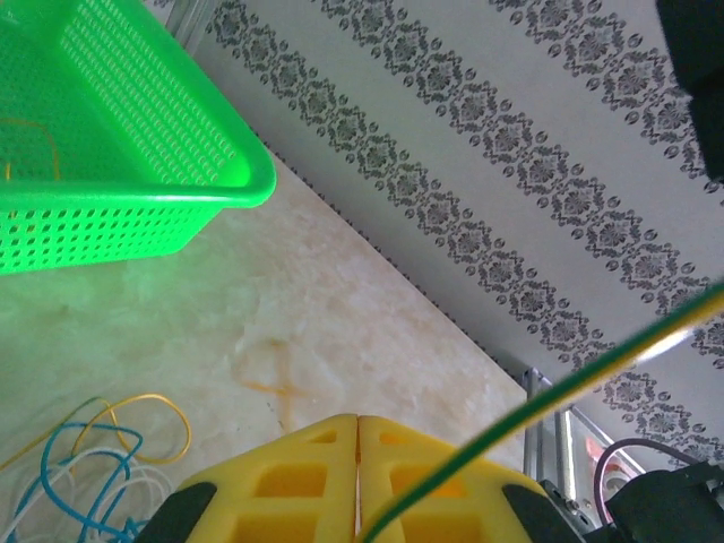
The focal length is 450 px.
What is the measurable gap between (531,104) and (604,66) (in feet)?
0.280

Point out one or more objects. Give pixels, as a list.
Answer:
- yellow-green strand (589, 379)

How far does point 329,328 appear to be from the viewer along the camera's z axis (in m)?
0.414

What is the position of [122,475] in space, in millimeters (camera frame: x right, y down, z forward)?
(-117, 101, 223)

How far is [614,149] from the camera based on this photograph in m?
0.526

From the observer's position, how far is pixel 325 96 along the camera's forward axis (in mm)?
639

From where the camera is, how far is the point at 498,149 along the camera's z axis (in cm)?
57.4

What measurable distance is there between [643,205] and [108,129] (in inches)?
23.17

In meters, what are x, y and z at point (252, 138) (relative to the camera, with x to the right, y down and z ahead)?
(-0.081, -0.109, 0.354)

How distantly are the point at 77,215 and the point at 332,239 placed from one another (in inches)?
12.96

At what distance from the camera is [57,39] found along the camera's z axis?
430 mm

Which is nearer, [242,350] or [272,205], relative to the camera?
[242,350]

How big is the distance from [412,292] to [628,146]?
0.309m

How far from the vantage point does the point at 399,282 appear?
1.870 feet

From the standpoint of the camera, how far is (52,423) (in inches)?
8.63

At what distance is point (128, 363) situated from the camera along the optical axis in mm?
267

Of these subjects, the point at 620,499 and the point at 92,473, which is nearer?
the point at 92,473

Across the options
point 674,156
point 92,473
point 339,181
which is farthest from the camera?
point 339,181
